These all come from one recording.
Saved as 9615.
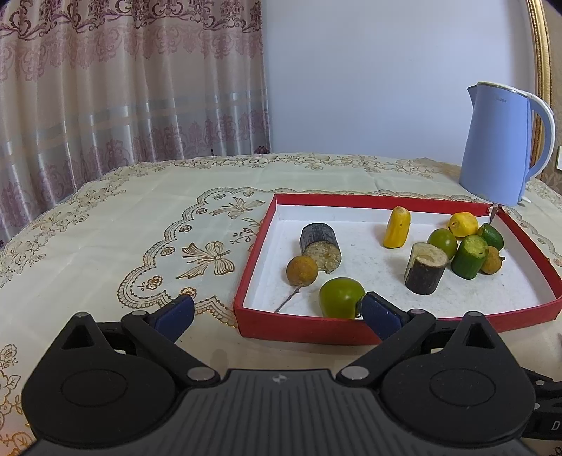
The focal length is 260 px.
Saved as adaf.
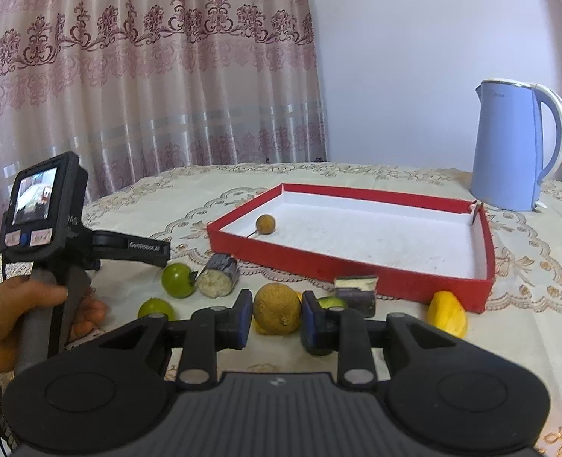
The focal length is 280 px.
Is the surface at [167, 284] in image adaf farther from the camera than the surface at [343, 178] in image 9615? No.
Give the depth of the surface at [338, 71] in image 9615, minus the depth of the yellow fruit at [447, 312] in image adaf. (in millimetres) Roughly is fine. 821 millimeters.
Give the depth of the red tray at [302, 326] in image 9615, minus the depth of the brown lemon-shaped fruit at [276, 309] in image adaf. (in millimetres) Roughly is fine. 29 millimeters.
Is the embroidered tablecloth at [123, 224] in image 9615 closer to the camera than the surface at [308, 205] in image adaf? Yes.
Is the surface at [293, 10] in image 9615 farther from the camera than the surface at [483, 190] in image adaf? Yes.
